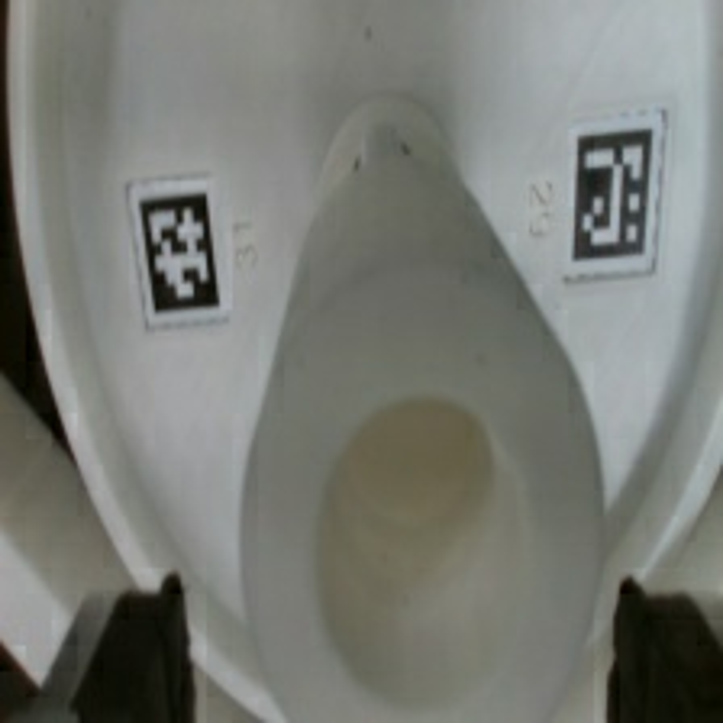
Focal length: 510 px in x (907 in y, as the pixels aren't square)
Q1. What is the true 3D distance from the disc at (130, 130) to the spot at (95, 311)? Tell me briefly. Don't guess: give "NOT_FOUND" if it isn't shown.
A1. ~3.5 centimeters

Q2. Looking at this photo, what's the depth of the spot at (279, 269)? Tell me briefly.
A2. 15.4 centimeters, roughly.

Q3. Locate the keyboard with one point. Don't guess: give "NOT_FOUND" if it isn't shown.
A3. NOT_FOUND

Q4. What distance is the spot at (650, 127) from the camera at? Tell me briefly.
A4. Maybe 14.1 centimeters.

